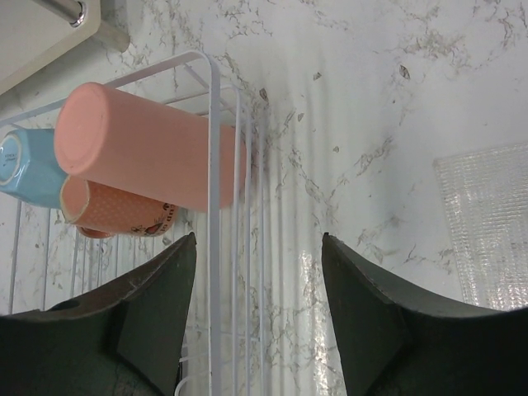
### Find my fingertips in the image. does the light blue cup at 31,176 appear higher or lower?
higher

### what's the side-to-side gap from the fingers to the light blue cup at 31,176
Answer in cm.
left 19.8

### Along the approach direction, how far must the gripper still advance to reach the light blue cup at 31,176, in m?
0.115

